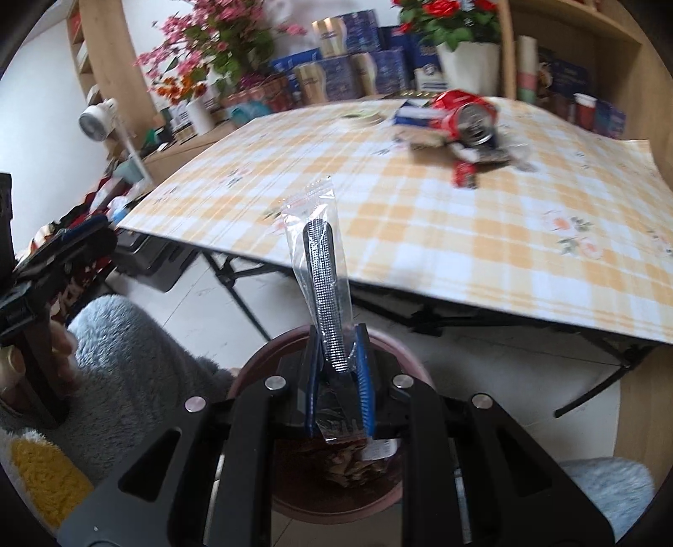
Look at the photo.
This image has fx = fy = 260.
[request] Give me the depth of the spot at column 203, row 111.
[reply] 38.7 inches
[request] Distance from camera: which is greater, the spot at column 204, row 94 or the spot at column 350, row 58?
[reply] the spot at column 204, row 94
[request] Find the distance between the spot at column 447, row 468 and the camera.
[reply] 1.6 inches
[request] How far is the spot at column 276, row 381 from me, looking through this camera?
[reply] 3.1 inches
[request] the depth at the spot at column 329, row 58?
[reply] 25.8 inches
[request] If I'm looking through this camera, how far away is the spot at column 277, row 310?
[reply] 31.7 inches
